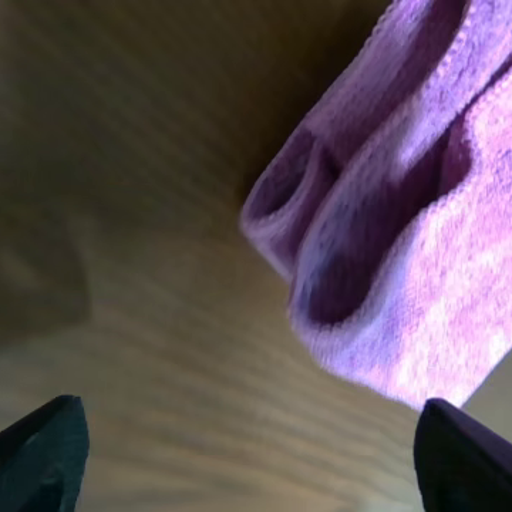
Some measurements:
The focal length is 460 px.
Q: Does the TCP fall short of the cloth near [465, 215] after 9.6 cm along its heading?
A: no
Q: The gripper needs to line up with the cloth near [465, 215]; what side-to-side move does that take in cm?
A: right 5.8
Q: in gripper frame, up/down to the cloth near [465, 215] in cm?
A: up 2.9
